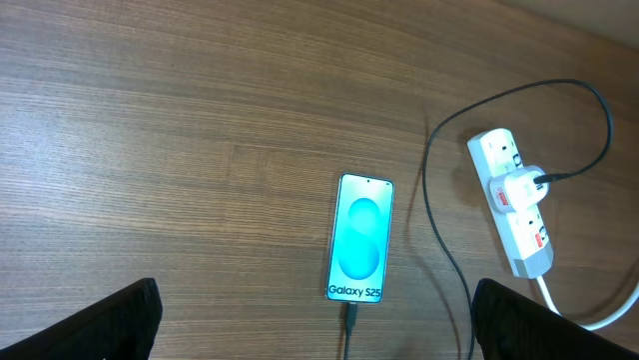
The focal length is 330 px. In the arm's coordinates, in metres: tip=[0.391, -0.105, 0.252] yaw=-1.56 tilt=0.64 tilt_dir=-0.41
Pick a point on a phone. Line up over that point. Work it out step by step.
Phone: at (357, 258)
Spot straight below the gripper: (246, 239)
Error right in the image: about 0.127 m
Error up in the image: about -0.022 m
Image right, in the arm's axes = (cos(yaw), sin(yaw)) = (cos(-1.56), sin(-1.56)) = (0.011, -1.000)
Image up, in the arm's axes = (-sin(yaw), cos(yaw)) = (1.000, 0.011)
Move = error right * image right + error up * image up = 0.127 * (0.011, -1.000) + (-0.022) * (1.000, 0.011) = (-0.021, -0.127) m
Goal = tip + move = (0.391, -0.105) + (-0.021, -0.127) = (0.370, -0.232) m
Distance to move = sqrt((-0.021)^2 + (-0.127)^2) = 0.129 m
Lined up before the move (within 0.02 m)? 0.129 >= 0.02, so no
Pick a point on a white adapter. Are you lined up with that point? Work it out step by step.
White adapter: at (513, 193)
Spot straight below the gripper: (246, 239)
Error right in the image: about 0.320 m
Error up in the image: about 0.057 m
Image right, in the arm's axes = (cos(yaw), sin(yaw)) = (cos(-1.56), sin(-1.56)) = (0.011, -1.000)
Image up, in the arm's axes = (-sin(yaw), cos(yaw)) = (1.000, 0.011)
Move = error right * image right + error up * image up = 0.320 * (0.011, -1.000) + 0.057 * (1.000, 0.011) = (0.061, -0.319) m
Goal = tip + move = (0.391, -0.105) + (0.061, -0.319) = (0.452, -0.424) m
Distance to move = sqrt(0.061^2 + (-0.319)^2) = 0.325 m
Lined up (within 0.02 m)? 0.325 >= 0.02, so no
